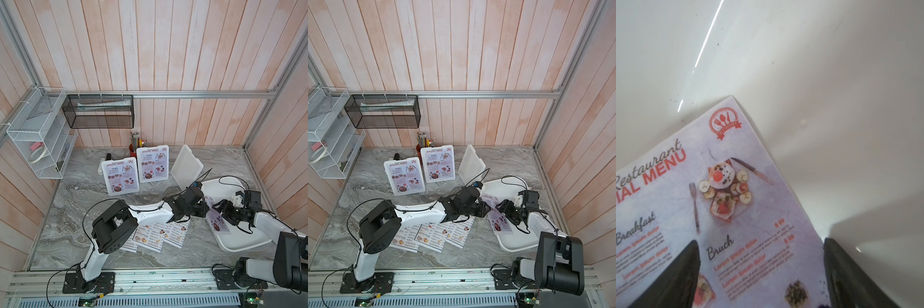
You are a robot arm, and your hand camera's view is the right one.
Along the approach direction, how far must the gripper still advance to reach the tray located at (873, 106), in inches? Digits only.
0.5
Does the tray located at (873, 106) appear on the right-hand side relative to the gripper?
Yes
